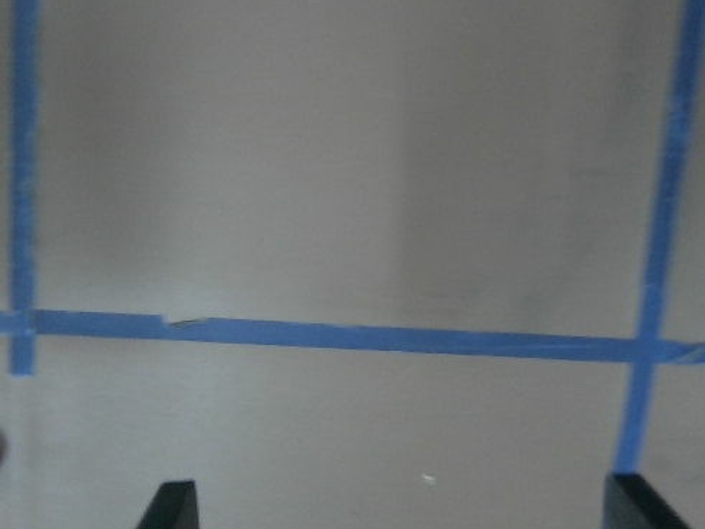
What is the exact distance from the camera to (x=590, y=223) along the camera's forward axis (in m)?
0.265

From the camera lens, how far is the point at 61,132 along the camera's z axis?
253 millimetres

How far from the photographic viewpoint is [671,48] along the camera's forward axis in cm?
25.1

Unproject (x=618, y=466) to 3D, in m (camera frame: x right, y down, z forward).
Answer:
(0.114, 0.087, 0.287)

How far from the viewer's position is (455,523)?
0.954 feet

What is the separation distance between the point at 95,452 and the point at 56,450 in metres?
0.016

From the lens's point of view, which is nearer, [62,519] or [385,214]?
[385,214]

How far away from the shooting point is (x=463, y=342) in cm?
27.4

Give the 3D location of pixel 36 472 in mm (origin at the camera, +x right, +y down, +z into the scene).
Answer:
(-133, 87, 281)

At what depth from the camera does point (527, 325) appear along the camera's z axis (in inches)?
10.74

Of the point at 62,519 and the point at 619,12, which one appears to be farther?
the point at 62,519

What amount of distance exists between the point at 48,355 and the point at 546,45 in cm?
23.2

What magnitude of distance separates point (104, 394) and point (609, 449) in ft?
0.701

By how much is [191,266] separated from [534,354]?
145mm

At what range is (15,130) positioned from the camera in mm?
252

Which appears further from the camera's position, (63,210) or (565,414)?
(565,414)

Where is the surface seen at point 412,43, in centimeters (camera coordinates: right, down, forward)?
(2.3, -8.3, 24.9)

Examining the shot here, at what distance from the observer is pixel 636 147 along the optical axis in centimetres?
25.9

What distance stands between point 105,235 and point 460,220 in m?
0.140

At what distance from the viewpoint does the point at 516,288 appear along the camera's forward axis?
27.0 cm

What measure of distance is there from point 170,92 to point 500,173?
0.430 ft
